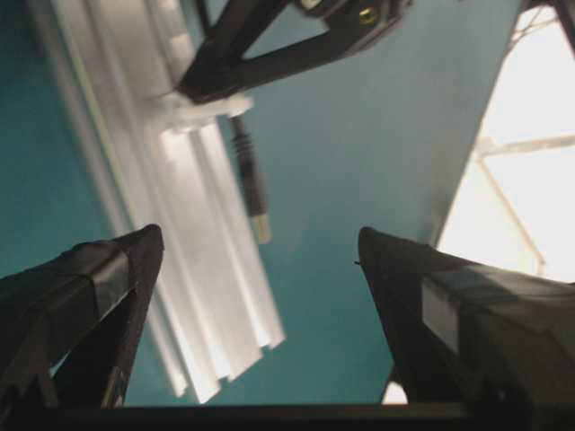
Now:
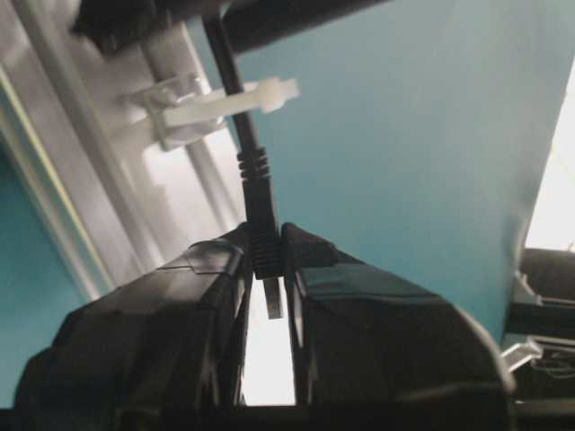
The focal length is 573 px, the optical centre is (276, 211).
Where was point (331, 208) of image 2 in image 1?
[284, 195]
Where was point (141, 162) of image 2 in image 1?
[159, 142]
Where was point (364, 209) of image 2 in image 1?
[309, 199]
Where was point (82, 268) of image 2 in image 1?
[115, 209]
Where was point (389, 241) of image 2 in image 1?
[327, 225]
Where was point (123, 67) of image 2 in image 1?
[152, 80]
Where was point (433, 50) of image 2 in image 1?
[367, 88]
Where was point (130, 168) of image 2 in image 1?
[153, 144]
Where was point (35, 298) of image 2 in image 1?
[82, 228]
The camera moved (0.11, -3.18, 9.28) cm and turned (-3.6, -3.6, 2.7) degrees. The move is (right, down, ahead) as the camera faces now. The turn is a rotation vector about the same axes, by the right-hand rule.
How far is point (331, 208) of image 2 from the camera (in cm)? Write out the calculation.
In image 1: (284, 195)
Lens distortion: small
With the camera's turn undone = (284, 195) rotated by (3.6, 3.6, -2.7) degrees = (319, 158)
Shift in y = 158 - 208 = -50 px
Pixels from centre = 158 - 211 = -53 px
Depth = (focal length * move down - pixels from centre * move ahead) / shift = (573 * (-3.18) - (-53) * 9.28) / (-50) = (-1822.14 - (-491.84)) / (-50) = -1330.3 / (-50) = 26.6 cm
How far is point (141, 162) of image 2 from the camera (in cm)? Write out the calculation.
In image 1: (159, 142)
Lens distortion: small
With the camera's turn undone = (159, 142) rotated by (3.6, 3.6, -2.7) degrees = (191, 111)
Shift in y = 111 - 162 = -51 px
Pixels from centre = 111 - 211 = -100 px
Depth = (focal length * move down - pixels from centre * move ahead) / shift = (573 * (-3.18) - (-100) * 9.28) / (-51) = (-1822.14 - (-928)) / (-51) = -894.14 / (-51) = 17.5 cm
